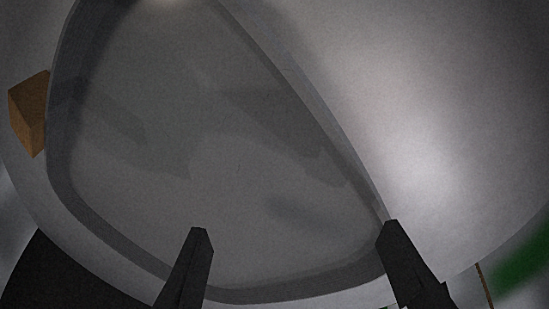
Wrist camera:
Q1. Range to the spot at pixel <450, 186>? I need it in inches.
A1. around 4.7 in

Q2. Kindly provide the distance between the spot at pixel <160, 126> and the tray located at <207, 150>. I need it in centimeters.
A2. around 3.2 cm

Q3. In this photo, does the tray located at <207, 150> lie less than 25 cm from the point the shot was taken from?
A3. yes

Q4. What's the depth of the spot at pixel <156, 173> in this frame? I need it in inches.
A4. around 5.0 in

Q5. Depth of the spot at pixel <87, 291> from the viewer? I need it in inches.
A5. around 21.3 in

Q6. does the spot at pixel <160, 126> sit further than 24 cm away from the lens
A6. no

